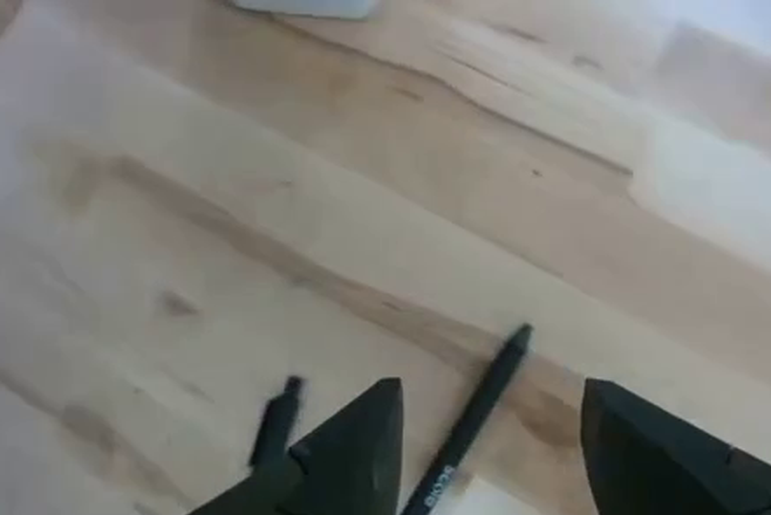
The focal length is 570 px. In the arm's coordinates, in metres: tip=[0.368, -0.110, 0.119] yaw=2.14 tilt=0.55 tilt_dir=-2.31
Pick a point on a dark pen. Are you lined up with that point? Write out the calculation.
Dark pen: pixel (461, 442)
Where the gripper would land: (525, 407)
Gap right in the image ≈ -0.027 m
Gap up in the image ≈ -0.015 m
Image right, in the arm's axes = (cos(yaw), sin(yaw)) = (cos(2.14), sin(2.14)) = (-0.539, 0.842)
Image up, in the arm's axes = (-sin(yaw), cos(yaw)) = (-0.842, -0.539)
Move = gap right · image right + gap up · image up = -0.027 · (-0.539, 0.842) + (-0.015) · (-0.842, -0.539) = (0.027, -0.015) m
New position = tip + move = (0.368, -0.110) + (0.027, -0.015) = (0.395, -0.125) m
Length of the move = √(0.027² + (-0.015)²) = 0.031 m
Lined up (within 0.02 m)? 0.031 ≥ 0.02, so no
